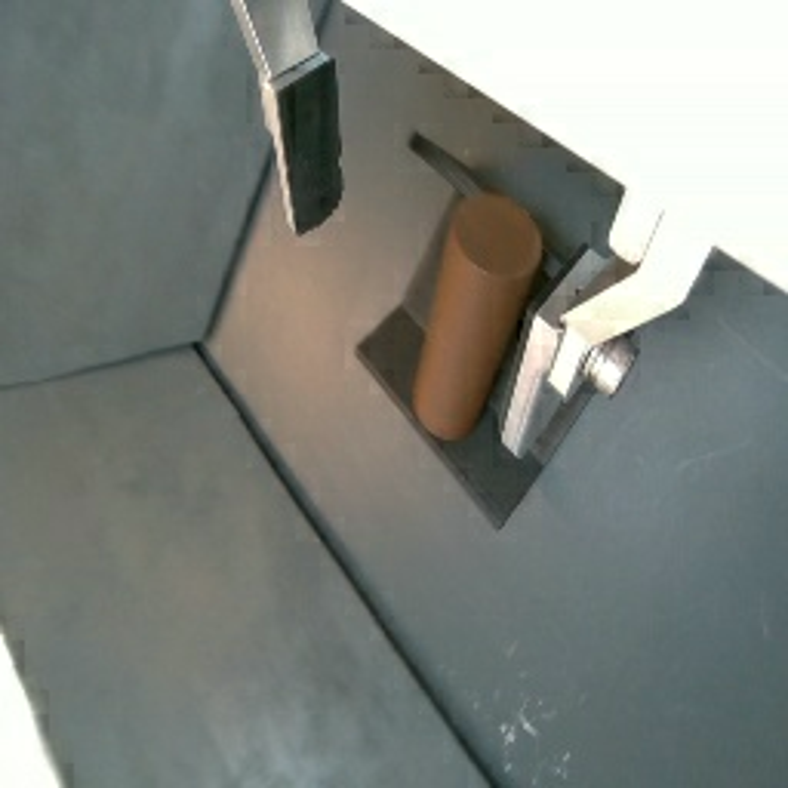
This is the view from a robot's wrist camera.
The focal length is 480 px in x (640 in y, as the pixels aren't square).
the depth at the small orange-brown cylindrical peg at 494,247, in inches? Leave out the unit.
8.0

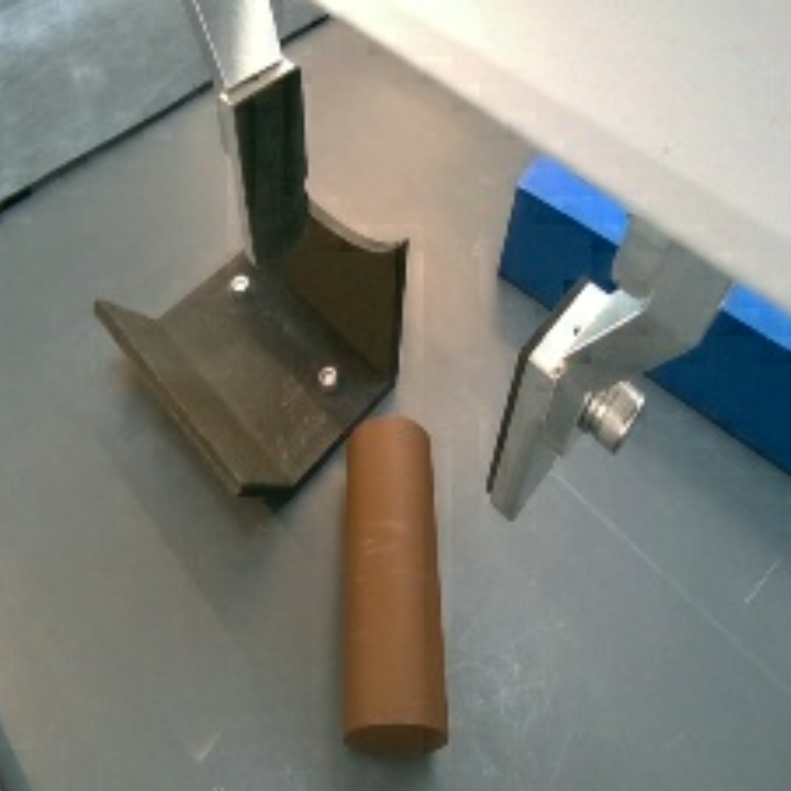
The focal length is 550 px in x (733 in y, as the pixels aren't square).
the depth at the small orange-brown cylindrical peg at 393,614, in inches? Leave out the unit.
8.1

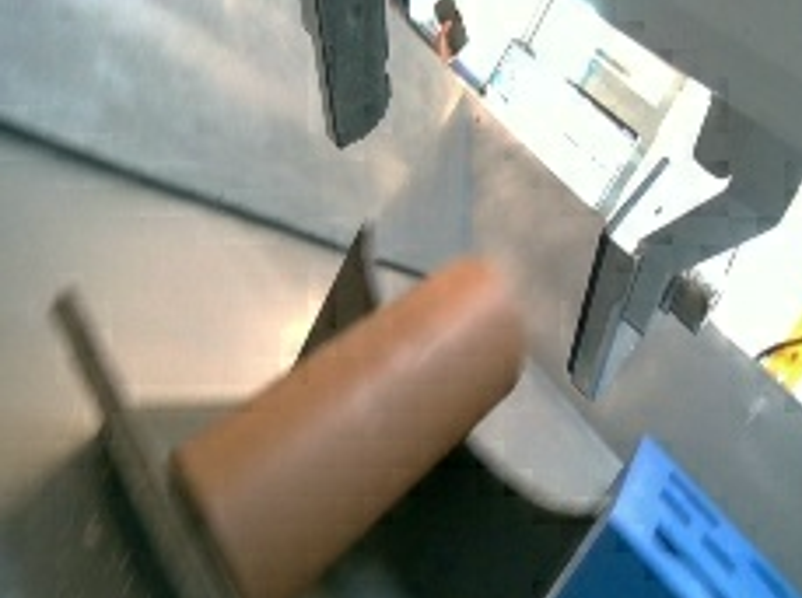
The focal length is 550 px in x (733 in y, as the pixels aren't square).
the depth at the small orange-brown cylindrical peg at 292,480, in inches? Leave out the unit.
5.1

